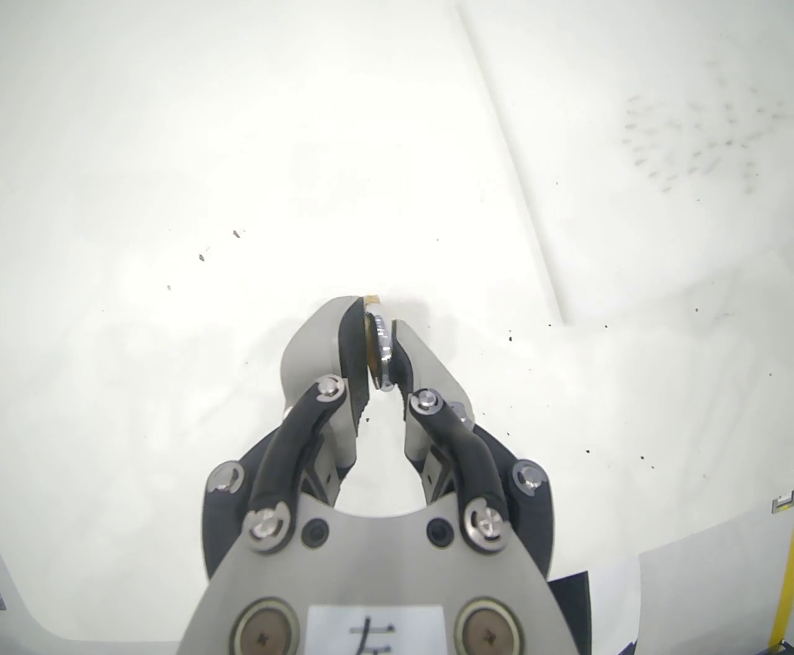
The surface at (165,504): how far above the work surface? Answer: Approximately 0.000 metres.
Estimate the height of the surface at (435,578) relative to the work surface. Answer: Approximately 0.114 metres.
